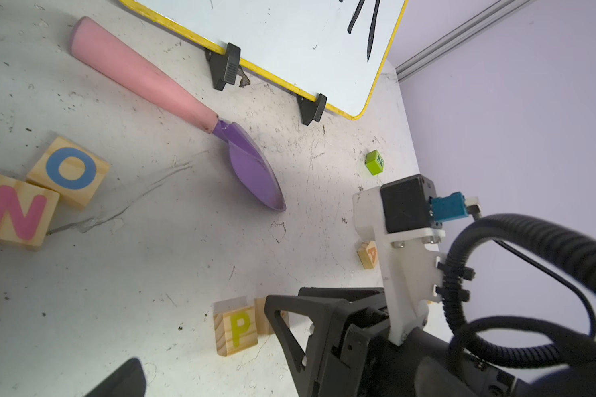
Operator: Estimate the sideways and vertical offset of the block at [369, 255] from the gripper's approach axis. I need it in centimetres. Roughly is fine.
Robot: Right: 12 centimetres; down: 13 centimetres.
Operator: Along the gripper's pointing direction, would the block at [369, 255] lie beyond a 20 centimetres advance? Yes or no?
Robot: Yes.
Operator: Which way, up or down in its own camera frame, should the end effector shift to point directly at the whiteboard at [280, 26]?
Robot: Up.
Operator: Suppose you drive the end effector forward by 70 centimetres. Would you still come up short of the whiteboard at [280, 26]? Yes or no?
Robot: No.
